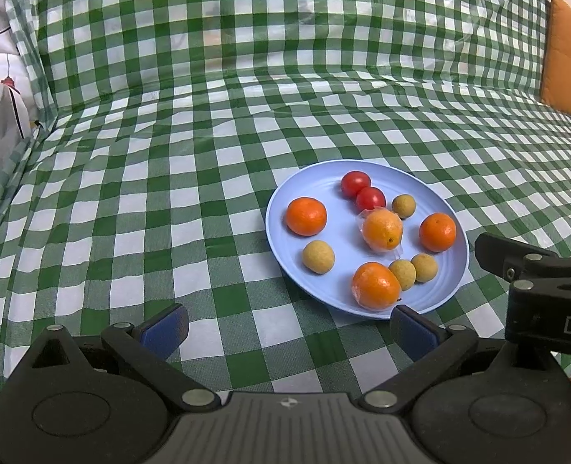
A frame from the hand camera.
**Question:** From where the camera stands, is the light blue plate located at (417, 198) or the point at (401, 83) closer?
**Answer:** The light blue plate located at (417, 198)

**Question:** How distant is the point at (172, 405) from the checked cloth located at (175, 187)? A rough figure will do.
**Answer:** 0.32 m

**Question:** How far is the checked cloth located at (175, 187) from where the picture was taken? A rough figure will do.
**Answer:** 0.35 m

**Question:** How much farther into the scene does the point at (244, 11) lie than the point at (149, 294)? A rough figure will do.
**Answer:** 0.22 m

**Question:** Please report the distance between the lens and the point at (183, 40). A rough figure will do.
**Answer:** 0.48 m

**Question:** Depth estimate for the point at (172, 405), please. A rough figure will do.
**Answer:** 0.06 m

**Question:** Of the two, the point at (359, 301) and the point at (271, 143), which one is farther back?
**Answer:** The point at (271, 143)

